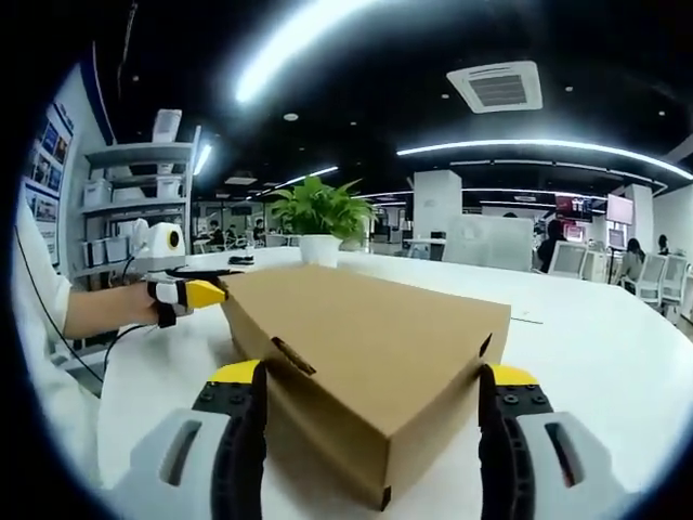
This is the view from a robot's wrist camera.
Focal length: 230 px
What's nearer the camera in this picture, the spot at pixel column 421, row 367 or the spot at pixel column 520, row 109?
The spot at pixel column 421, row 367
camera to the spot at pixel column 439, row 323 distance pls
5.2 in
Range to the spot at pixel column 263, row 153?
153.0 in
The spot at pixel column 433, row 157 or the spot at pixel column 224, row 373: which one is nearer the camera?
The spot at pixel column 224, row 373
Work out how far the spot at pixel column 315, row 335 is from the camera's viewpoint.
4.7 in
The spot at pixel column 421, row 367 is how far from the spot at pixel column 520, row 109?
123.1 in
